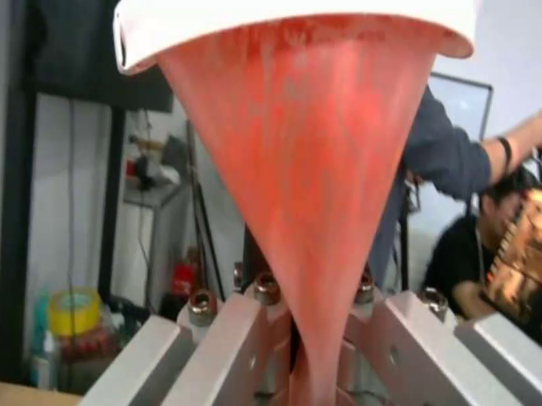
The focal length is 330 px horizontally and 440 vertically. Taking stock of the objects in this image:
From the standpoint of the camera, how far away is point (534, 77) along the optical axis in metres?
2.500

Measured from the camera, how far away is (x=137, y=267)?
1.517 m

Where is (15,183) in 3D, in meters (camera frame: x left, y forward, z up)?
(0.542, 0.670, 0.031)

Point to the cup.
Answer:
(304, 186)

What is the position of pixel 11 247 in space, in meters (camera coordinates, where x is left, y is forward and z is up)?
(0.554, 0.674, -0.072)

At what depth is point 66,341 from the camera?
0.802 m

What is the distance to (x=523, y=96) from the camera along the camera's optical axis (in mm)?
2522

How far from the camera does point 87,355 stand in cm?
81.7

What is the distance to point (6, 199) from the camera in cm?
66.4

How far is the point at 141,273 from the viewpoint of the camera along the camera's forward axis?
1524 mm

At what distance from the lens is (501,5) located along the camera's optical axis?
2459 millimetres

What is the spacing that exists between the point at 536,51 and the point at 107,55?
301.5 cm
